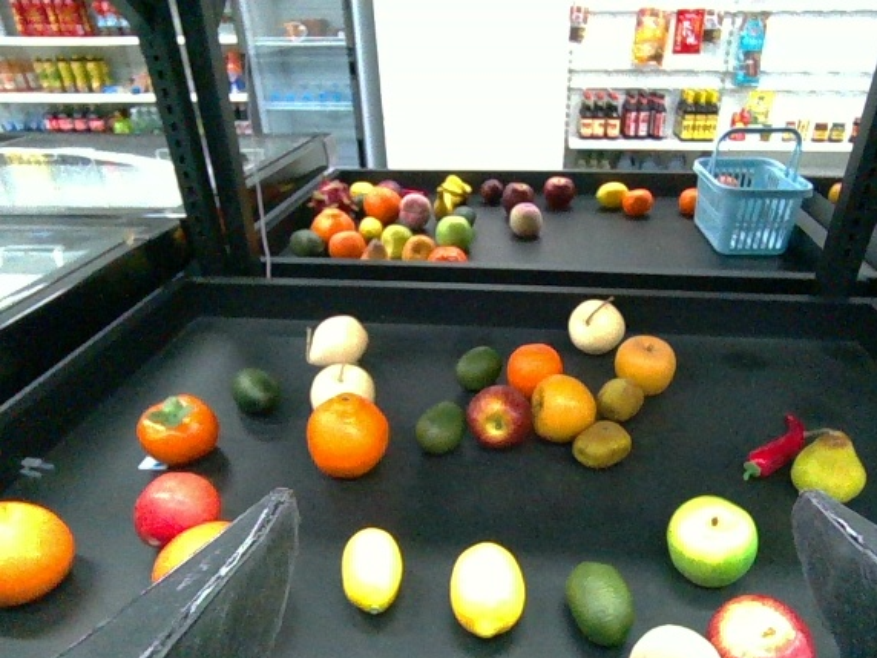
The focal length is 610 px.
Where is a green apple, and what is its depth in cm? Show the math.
Position in the image: (713, 540)
Endpoints: (666, 542), (758, 542)
Size in pixels = 758 - 666 = 92 px
Real size ≈ 8.4 cm
Depth = focal length * real size / size in pixels = 610 * 8.4 / 92 = 55.7 cm
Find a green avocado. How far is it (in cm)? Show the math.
Position in the image: (598, 603)
Endpoints: (599, 562), (599, 644)
Size in pixels = 644 - 562 = 82 px
Real size ≈ 7.0 cm
Depth = focal length * real size / size in pixels = 610 * 7.0 / 82 = 52.1 cm
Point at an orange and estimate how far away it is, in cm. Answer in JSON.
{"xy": [348, 434], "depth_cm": 68.9}
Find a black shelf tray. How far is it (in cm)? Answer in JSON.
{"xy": [736, 399], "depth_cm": 87.9}
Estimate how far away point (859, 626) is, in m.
0.09
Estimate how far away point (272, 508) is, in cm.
9.1
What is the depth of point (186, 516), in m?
0.61
